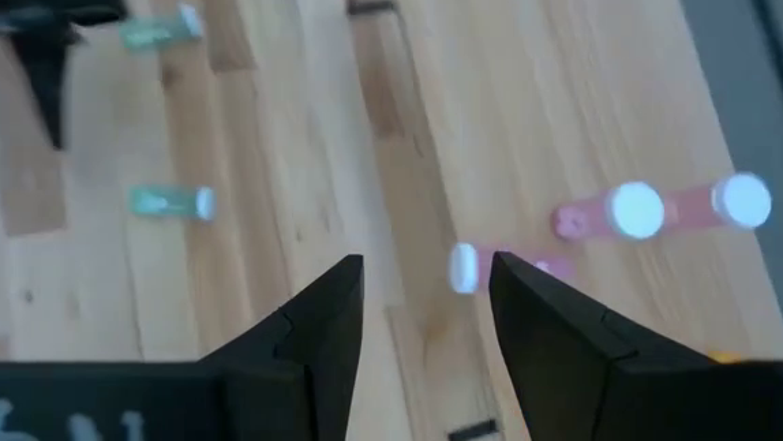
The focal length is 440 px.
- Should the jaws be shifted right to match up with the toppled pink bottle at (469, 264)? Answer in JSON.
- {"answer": true}
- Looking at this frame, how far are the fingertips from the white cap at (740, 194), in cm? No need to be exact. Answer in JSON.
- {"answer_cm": 20}
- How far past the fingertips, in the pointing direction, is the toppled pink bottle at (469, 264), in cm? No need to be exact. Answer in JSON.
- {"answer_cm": 12}
